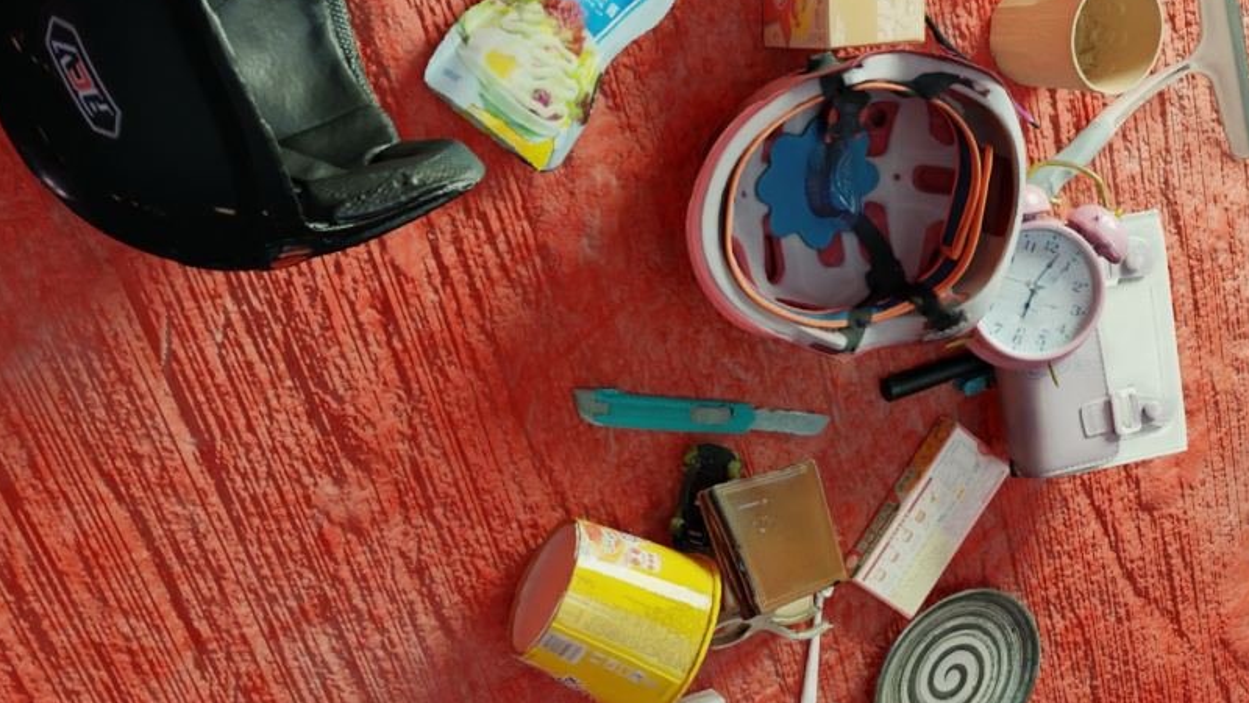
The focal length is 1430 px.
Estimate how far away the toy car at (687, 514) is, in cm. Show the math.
Edges: (717, 443), (693, 553)
Actual span across the line of sight ≈ 8.6 cm
Apparent span = sqrt((717 - 693)^2 + (553 - 443)^2) = 113 px
Depth = focal length * actual span / apparent span = 1430 * 8.6 / 113 = 108.8 cm
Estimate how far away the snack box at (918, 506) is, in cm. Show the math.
Edges: (978, 438), (873, 595)
Actual span across the line of sight ≈ 15.7 cm
Apparent span = sqrt((978 - 873)^2 + (595 - 438)^2) = 189 px
Depth = focal length * actual span / apparent span = 1430 * 15.7 / 189 = 118.8 cm
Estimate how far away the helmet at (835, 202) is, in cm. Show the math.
Edges: (689, 202), (1025, 202)
Actual span across the line of sight ≈ 23.6 cm
Apparent span = 1025 - 689 = 336 px
Depth = focal length * actual span / apparent span = 1430 * 23.6 / 336 = 100.4 cm
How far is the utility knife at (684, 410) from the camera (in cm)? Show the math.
Edges: (575, 405), (825, 426)
Actual span across the line of sight ≈ 18.9 cm
Apparent span = sqrt((825 - 575)^2 + (426 - 405)^2) = 251 px
Depth = focal length * actual span / apparent span = 1430 * 18.9 / 251 = 107.7 cm
